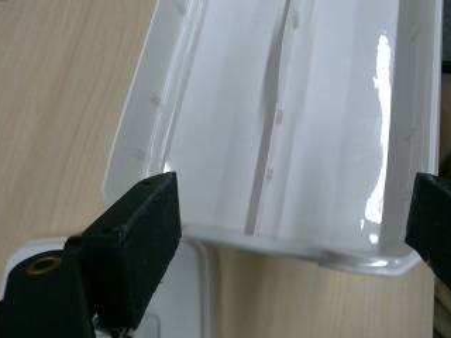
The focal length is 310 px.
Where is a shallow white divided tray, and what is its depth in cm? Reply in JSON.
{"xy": [316, 109], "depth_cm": 20.6}
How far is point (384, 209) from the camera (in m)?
0.187
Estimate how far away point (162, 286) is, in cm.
25.6
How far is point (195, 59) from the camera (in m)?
0.221
